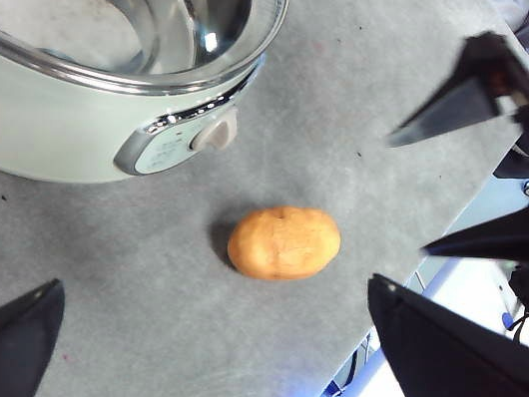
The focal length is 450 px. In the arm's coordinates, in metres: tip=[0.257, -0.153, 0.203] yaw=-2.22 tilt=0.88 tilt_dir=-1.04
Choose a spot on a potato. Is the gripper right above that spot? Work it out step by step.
Potato: pixel (284, 243)
Going straight down, the gripper lands at: (89, 359)
Error right in the picture ≈ 0.132 m
Error up in the picture ≈ 0.085 m
Picture right, in the arm's axes = (cos(yaw), sin(yaw)) = (cos(-2.22), sin(-2.22)) = (-0.605, -0.797)
Picture up, in the arm's axes = (-sin(yaw), cos(yaw)) = (0.797, -0.605)
Move = error right * picture right + error up * picture up = 0.132 * (-0.605, -0.797) + 0.085 * (0.797, -0.605) = (-0.012, -0.157) m
Target = tip + move = (0.257, -0.153) + (-0.012, -0.157) = (0.245, -0.310) m
Distance to move = sqrt((-0.012)^2 + (-0.157)^2) = 0.157 m
Lined up (within 0.02 m)? 0.157 >= 0.02, so no
